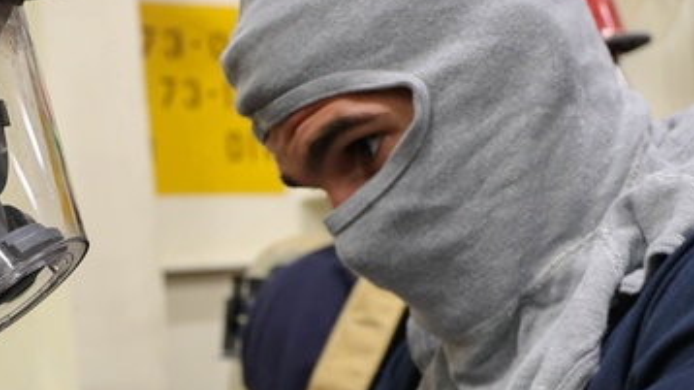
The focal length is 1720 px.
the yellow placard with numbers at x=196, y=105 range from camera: 226 centimeters
